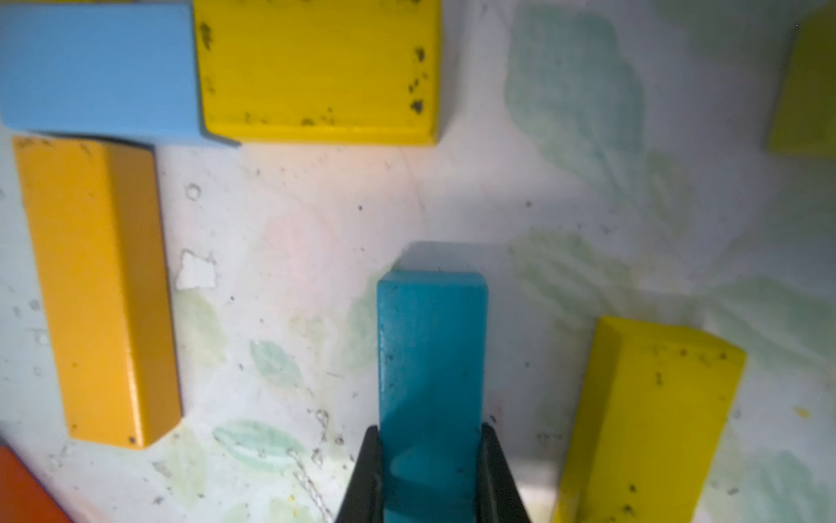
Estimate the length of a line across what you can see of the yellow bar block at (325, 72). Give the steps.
Real span ≈ 5.9 cm
Opposite edges: (199, 72), (439, 72)
Span in the image = 439 − 199 = 240 px
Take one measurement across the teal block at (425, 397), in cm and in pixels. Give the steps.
Real span ≈ 2.8 cm
Opposite edges: (379, 397), (482, 397)
Span in the image = 482 − 379 = 103 px
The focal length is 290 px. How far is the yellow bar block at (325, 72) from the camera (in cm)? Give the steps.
Depth = focal length × real span / span in the image = 290 × 5.9 / 240 = 7.1 cm
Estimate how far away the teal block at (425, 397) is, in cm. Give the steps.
Depth = focal length × real span / span in the image = 290 × 2.8 / 103 = 7.9 cm
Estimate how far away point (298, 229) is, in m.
0.093
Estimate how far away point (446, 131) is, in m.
0.082
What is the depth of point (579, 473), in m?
0.085
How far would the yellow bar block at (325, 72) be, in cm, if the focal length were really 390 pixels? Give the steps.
Depth = focal length × real span / span in the image = 390 × 5.9 / 240 = 9.6 cm
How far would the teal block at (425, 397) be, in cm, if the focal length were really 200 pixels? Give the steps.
Depth = focal length × real span / span in the image = 200 × 2.8 / 103 = 5.4 cm
